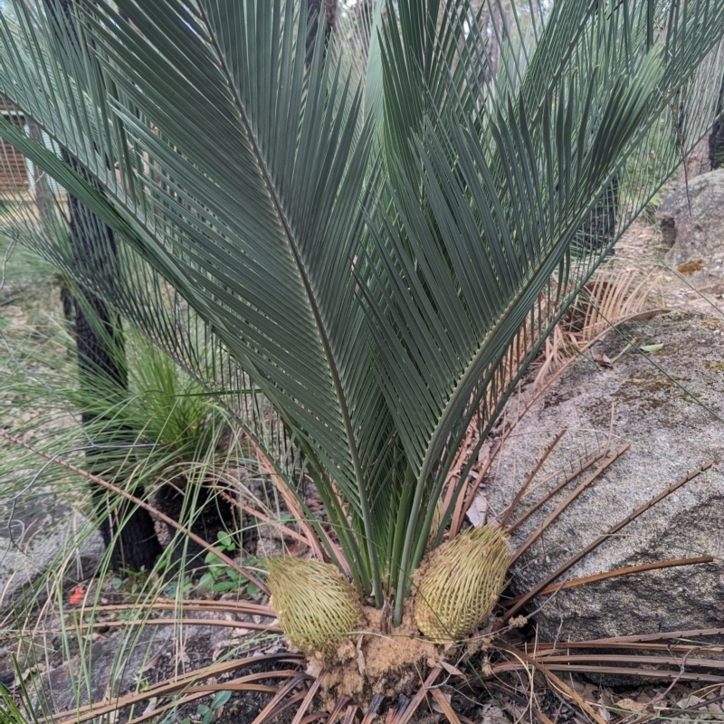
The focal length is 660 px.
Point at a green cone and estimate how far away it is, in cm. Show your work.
Location: (461, 583)
Endpoints: (426, 635), (498, 528)
Size in pixels = √((498 − 426)² + (635 − 528)²) = 129 px
True size ≈ 28.0 cm
Distance = focal length × true size / size in pixels = 660 × 28.0 / 129 = 143.3 cm
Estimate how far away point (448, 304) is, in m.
1.14
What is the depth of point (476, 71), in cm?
125.0
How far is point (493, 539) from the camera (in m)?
1.45
